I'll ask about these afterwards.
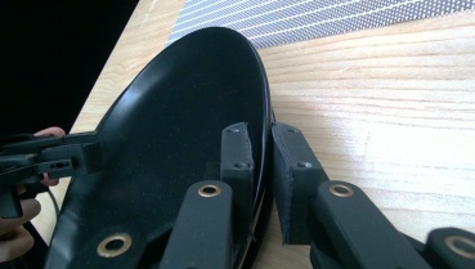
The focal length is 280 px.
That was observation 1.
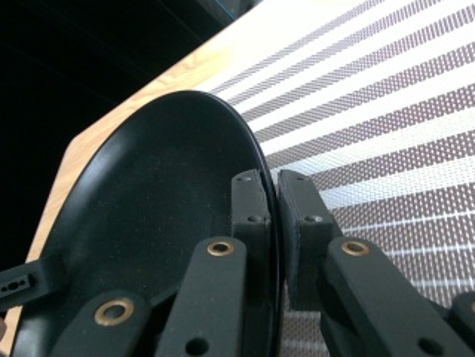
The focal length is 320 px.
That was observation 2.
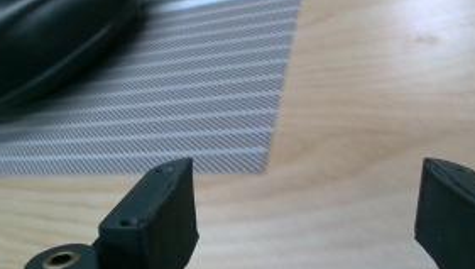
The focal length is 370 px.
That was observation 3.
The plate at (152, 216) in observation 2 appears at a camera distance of 8 inches.
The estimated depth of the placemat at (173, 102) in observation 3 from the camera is 9 inches.
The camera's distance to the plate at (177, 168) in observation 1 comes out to 8 inches.
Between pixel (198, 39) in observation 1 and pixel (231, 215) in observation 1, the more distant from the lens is pixel (198, 39) in observation 1.
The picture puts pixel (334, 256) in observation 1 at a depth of 3 inches.
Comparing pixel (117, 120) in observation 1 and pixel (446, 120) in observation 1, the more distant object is pixel (117, 120) in observation 1.
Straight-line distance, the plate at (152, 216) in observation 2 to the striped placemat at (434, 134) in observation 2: 6 inches.
